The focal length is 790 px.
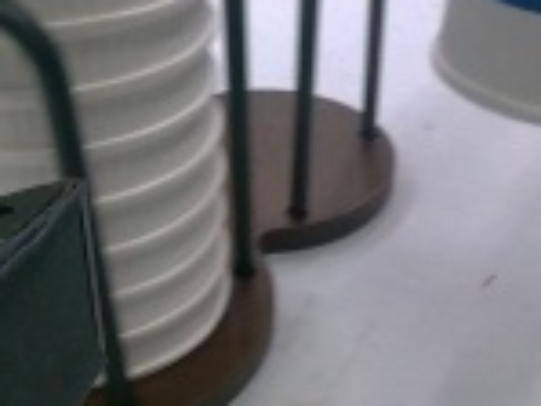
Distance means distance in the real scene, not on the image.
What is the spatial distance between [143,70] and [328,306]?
121 millimetres

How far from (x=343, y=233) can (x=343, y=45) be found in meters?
0.179

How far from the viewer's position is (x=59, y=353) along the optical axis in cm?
9.0

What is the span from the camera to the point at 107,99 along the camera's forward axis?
17.7cm

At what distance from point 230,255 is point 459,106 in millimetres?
183

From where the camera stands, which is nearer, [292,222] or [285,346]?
[285,346]

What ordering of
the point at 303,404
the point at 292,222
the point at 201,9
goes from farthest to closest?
the point at 292,222, the point at 303,404, the point at 201,9

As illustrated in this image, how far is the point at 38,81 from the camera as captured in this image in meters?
0.158

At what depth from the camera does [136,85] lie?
0.178 m

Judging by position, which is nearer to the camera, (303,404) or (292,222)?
(303,404)

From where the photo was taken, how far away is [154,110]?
18.7 cm

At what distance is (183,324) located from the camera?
227mm

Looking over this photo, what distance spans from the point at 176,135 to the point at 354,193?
0.121 meters

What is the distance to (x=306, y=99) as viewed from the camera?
26.0 cm

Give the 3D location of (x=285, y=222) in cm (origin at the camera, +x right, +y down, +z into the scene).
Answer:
(0.6, 0.7, 28.9)

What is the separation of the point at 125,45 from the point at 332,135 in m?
0.175

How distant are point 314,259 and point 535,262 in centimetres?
8.3

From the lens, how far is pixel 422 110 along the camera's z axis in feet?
1.263

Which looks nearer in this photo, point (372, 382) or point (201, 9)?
point (201, 9)

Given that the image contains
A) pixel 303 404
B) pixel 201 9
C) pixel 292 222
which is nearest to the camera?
pixel 201 9

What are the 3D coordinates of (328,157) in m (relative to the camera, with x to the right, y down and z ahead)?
(0.025, -0.019, 0.324)

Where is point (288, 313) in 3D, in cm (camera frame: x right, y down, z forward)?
(0.7, 3.7, 26.6)

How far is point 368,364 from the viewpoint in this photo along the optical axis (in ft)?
0.809
